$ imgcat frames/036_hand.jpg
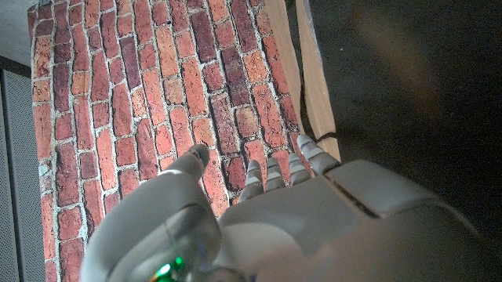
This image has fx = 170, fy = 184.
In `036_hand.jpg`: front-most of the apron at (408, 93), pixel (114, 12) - The apron at (408, 93).
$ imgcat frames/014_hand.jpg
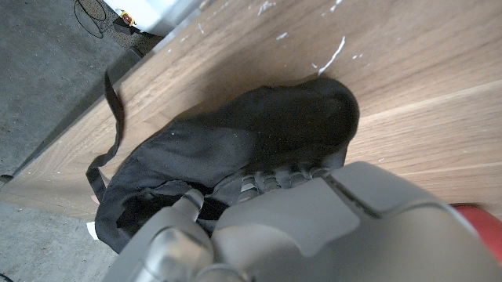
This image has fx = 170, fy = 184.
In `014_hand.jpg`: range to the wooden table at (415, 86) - 107 millimeters.
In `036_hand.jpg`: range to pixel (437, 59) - 94 millimeters.
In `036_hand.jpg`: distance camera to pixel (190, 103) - 553 millimeters.
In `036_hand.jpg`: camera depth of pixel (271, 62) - 538 millimeters.
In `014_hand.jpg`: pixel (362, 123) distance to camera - 137 millimeters.
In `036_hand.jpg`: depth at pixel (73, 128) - 595 millimeters.
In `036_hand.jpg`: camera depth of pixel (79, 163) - 578 millimeters.
